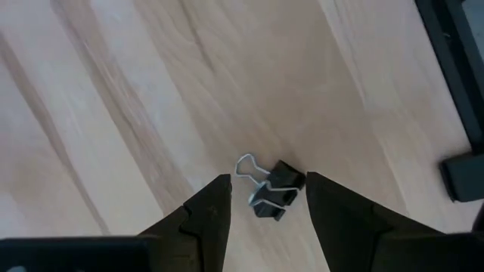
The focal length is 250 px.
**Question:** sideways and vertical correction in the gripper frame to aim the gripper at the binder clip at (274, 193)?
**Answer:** right: 0.7 cm; down: 2.2 cm

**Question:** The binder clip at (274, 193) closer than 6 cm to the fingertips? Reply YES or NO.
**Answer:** YES

